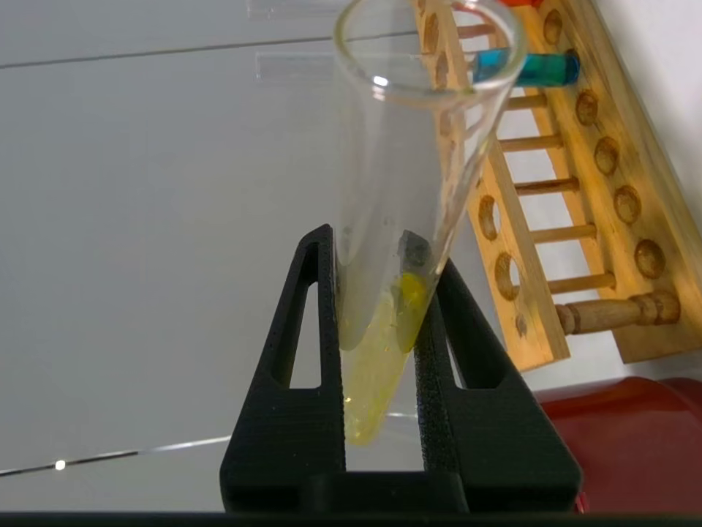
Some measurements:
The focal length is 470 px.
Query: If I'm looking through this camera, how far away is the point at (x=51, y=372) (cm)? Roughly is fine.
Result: I'd estimate 40 centimeters.
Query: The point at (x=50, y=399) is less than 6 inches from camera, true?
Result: No.
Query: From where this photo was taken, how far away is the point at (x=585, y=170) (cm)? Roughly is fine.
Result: The point at (x=585, y=170) sits about 27 centimeters away.
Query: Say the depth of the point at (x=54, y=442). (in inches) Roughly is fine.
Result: Around 15 inches.
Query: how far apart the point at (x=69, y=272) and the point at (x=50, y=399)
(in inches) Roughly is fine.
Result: It comes to 4 inches.
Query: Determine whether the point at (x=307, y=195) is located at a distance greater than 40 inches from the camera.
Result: No.
